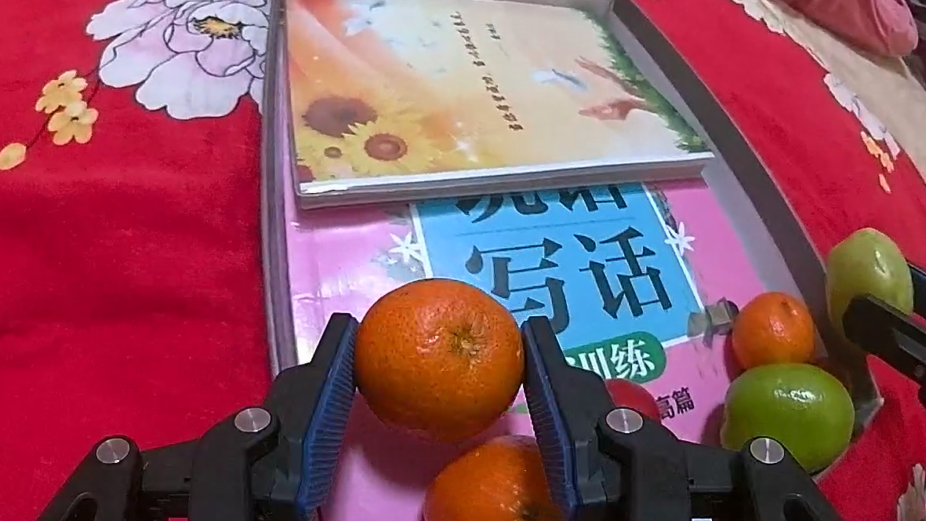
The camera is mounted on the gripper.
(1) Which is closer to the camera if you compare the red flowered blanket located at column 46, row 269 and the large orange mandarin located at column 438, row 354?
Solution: The nearer one is the large orange mandarin.
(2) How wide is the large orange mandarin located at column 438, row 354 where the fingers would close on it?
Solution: I'd put it at 0.040 meters.
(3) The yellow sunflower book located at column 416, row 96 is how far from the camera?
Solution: Looks like 0.205 meters.
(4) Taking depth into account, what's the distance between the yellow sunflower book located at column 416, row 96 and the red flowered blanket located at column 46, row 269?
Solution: Estimated: 0.167 meters.
